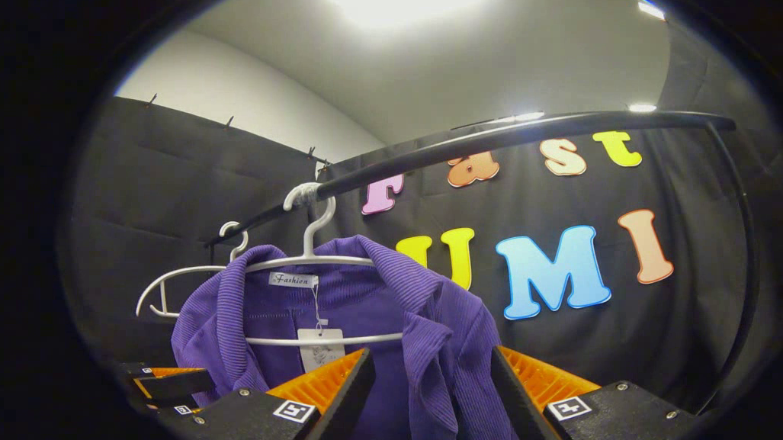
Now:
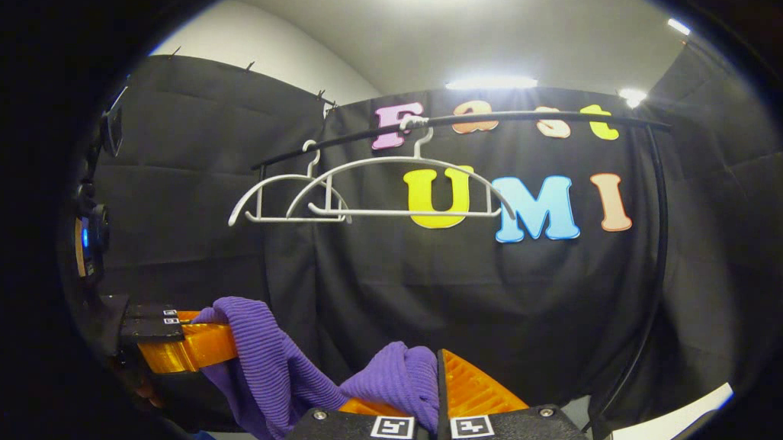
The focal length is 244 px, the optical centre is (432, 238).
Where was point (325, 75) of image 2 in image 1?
[320, 131]
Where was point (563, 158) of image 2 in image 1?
[582, 200]
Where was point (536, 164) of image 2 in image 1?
[550, 214]
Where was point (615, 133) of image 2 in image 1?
[637, 157]
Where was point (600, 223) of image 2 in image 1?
[635, 276]
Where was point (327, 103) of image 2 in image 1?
[319, 162]
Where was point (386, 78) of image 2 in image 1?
[390, 130]
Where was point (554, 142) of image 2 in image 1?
[569, 181]
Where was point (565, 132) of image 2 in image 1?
[579, 166]
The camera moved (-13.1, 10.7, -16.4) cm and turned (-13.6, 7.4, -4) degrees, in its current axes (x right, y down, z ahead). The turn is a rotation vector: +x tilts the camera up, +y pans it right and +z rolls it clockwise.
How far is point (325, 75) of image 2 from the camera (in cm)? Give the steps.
Same point in image 1: (320, 131)
Lens distortion: too large to triangulate
Estimated depth ~ 161.0 cm
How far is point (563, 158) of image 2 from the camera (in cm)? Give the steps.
Same point in image 1: (582, 200)
Lens distortion: too large to triangulate
Estimated depth ~ 92.5 cm
